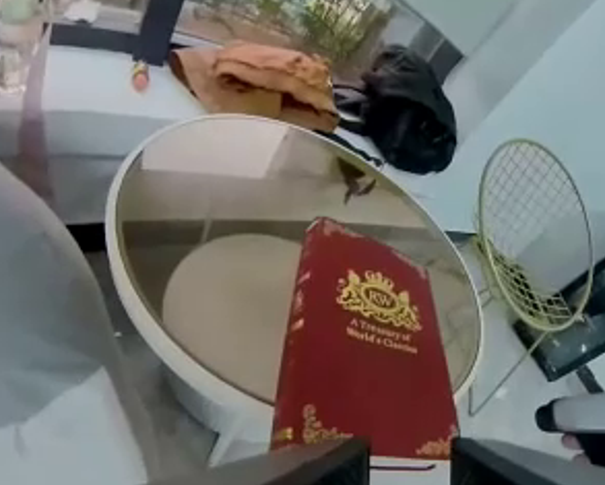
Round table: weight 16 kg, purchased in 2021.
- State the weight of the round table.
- 16 kg
- Find the distance between pixel (129, 279) and the camera.
- That's 0.293 metres.
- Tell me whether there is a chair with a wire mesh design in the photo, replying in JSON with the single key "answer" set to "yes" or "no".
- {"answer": "yes"}
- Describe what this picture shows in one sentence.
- A robot's-eye view shows a red hardcover book with gold lettering in front of a round table with a white rim, with a wire mesh chair to the right and a black bag and brown fabric on a ledge behind.
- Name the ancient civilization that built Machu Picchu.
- The Inca
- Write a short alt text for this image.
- A red book with gold decoration stands at the edge of a round glass-topped table, near a wire chair and some bags.
